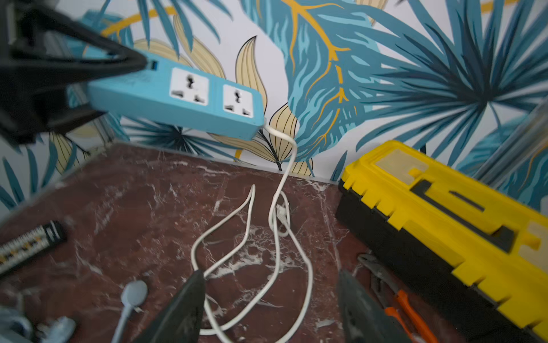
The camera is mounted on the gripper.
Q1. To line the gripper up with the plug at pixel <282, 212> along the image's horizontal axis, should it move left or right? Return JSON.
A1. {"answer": "right"}

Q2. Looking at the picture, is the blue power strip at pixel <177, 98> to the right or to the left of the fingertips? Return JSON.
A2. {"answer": "left"}

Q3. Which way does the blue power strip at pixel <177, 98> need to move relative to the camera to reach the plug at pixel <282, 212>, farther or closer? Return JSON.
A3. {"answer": "farther"}

